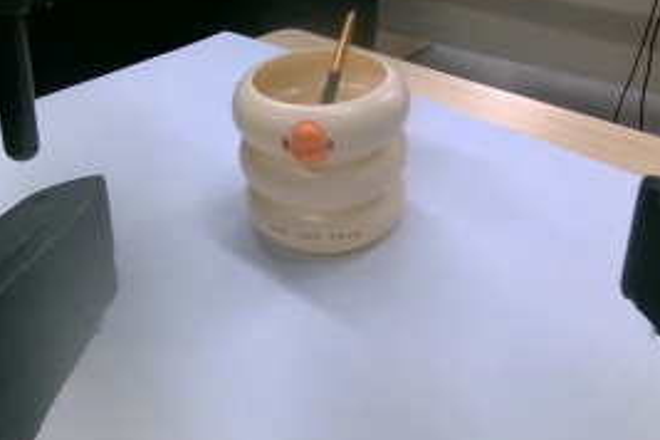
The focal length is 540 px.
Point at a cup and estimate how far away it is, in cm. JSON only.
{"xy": [322, 154], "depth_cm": 27.2}
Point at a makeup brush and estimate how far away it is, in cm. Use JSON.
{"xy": [349, 25], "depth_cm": 33.1}
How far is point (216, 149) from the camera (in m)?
0.433
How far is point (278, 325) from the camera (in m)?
0.280
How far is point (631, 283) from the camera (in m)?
0.088
